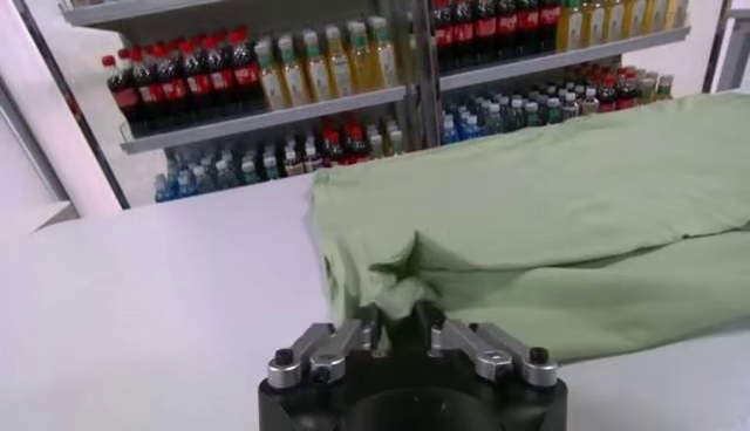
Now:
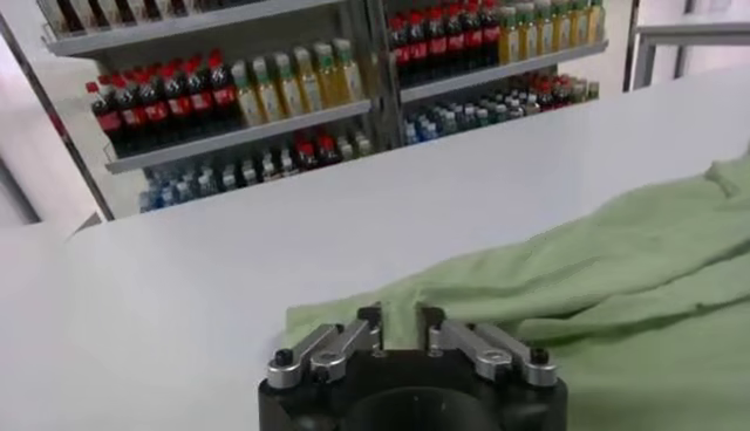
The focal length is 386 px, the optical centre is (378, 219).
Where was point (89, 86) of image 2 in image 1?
[106, 59]
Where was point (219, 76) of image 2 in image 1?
[241, 54]
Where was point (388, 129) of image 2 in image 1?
[424, 120]
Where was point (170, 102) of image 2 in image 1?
[189, 80]
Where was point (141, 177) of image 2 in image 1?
[161, 157]
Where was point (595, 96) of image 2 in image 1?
[667, 93]
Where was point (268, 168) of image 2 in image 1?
[291, 156]
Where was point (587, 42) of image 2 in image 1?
[664, 28]
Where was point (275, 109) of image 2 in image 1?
[301, 92]
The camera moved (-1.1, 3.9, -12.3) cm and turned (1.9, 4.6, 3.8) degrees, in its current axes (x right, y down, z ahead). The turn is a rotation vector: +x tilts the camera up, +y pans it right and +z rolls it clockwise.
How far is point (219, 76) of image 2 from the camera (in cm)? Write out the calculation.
In image 1: (241, 54)
Lens distortion: small
Corrected for the turn = (241, 54) rotated by (-1.9, -4.6, -3.8) degrees = (197, 74)
Shift in x = 197 − 219 = -22 px
Pixels from centre = 197 − 378 = -181 px
Depth = (focal length × move right − pixels from centre × move ahead) ÷ shift = (386 × (-1.1) − (-181) × (-12.3)) ÷ (-22) = (-424.6 − 2226.3) ÷ (-22) = -2650.9 ÷ (-22) = 120.5 cm
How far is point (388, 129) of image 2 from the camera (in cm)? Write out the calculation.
In image 1: (424, 120)
Lens distortion: small
Corrected for the turn = (424, 120) rotated by (-1.9, -4.6, -3.8) degrees = (386, 132)
Shift in y = 132 − 129 = 3 px, too small to triangulate
Depth ≈ 134.4 cm
